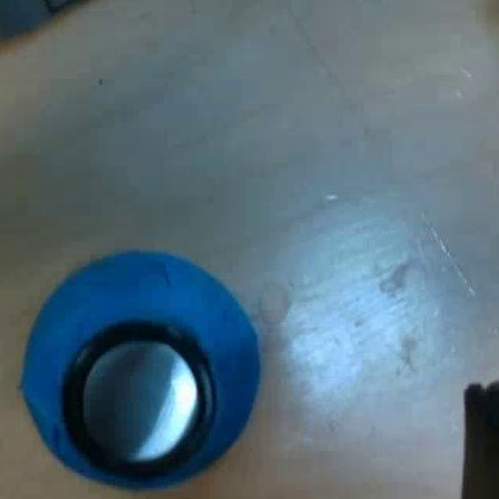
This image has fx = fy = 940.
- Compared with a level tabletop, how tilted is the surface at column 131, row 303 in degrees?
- ~52°
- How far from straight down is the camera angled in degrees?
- ~8°
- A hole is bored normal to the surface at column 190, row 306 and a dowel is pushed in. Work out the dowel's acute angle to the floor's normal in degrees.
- ~47°
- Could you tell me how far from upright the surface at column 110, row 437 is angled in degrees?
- ~86°
